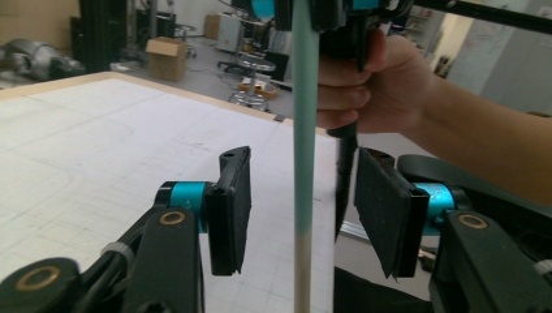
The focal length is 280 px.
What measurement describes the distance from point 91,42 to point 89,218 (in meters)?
1.325

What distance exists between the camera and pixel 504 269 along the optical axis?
5.2cm

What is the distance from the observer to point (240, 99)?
2.386m

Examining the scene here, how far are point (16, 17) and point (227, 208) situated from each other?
10.322ft

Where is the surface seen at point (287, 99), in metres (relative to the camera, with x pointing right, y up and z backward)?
(0.121, 0.628, -3.139)

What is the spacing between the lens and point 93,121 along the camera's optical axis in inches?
16.43

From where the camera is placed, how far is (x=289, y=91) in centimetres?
351.4

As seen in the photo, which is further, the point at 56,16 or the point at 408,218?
the point at 56,16

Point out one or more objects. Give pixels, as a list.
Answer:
- stick [303, 131]

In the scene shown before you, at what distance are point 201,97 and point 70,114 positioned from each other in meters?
0.255

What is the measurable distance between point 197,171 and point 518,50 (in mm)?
3659

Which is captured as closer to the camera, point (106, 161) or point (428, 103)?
point (428, 103)

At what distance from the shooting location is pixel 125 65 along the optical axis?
3.014m

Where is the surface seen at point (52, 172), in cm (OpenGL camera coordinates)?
(-23.7, -1.7, -29.7)

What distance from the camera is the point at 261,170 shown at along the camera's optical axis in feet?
1.303

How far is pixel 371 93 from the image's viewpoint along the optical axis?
223 mm

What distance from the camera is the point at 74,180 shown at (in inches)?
11.58

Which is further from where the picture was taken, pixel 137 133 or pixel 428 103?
pixel 137 133
